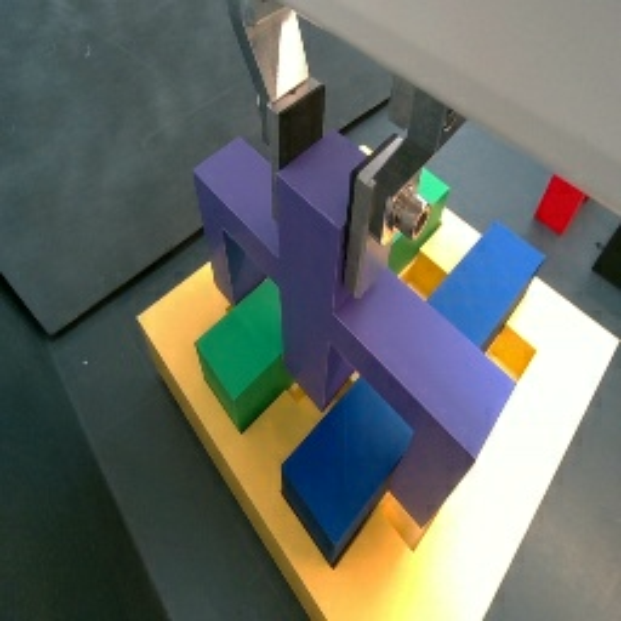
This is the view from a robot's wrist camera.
Prompt: Pixel (316, 440) — depth?
a: 90 millimetres
b: 185 millimetres
c: 44 millimetres
Response: b

Prompt: Which one is deeper in the image, pixel (175, 52) or pixel (593, 340)?
a: pixel (593, 340)
b: pixel (175, 52)
Response: b

Prompt: please estimate depth for pixel (190, 445)
a: 268 millimetres
b: 148 millimetres
c: 484 millimetres
Response: a

Prompt: Would you say pixel (163, 57) or pixel (253, 360) is farther from the camera?
a: pixel (163, 57)
b: pixel (253, 360)
Response: a

Prompt: Depth reading at pixel (425, 580)?
a: 43 millimetres
b: 88 millimetres
c: 181 millimetres
Response: c

Prompt: how far is pixel (425, 580) from pixel (175, 52) in real life
a: 370 millimetres
b: 1499 millimetres
c: 744 millimetres
Response: a

